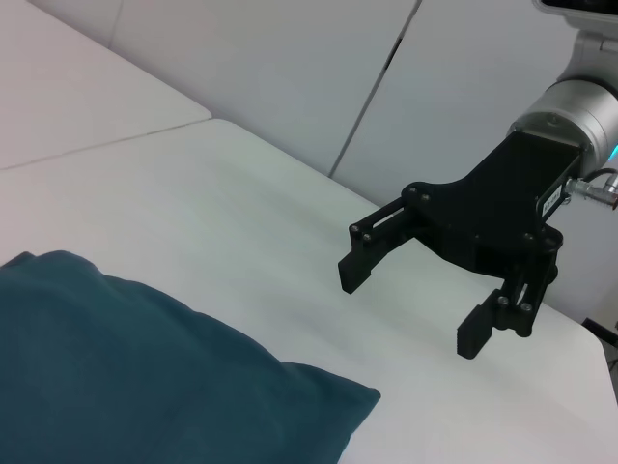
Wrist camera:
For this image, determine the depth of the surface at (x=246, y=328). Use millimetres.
449 mm
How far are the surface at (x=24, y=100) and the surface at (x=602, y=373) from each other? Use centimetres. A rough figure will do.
68 cm
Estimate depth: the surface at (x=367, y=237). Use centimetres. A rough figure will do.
34 cm
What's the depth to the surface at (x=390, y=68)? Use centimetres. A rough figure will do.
75 cm
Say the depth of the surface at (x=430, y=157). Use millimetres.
771 mm
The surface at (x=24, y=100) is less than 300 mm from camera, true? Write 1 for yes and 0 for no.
0
